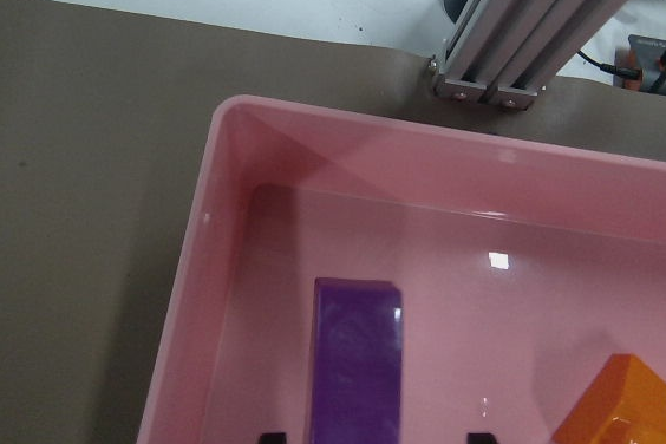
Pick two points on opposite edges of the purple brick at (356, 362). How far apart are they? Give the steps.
Actual size ≈ 4.6 cm
Endpoints: (313, 361), (402, 364)
Size in the image = √((402 - 313)² + (364 - 361)²) = 89 px
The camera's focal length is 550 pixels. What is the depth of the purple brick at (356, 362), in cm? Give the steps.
Depth = focal length · actual size / size in the image = 550 · 4.6 / 89 = 28.4 cm
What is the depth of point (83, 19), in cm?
37.0
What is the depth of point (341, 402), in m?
0.27
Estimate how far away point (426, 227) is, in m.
0.34
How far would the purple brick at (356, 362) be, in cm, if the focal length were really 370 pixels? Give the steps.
Depth = focal length · actual size / size in the image = 370 · 4.6 / 89 = 19.1 cm
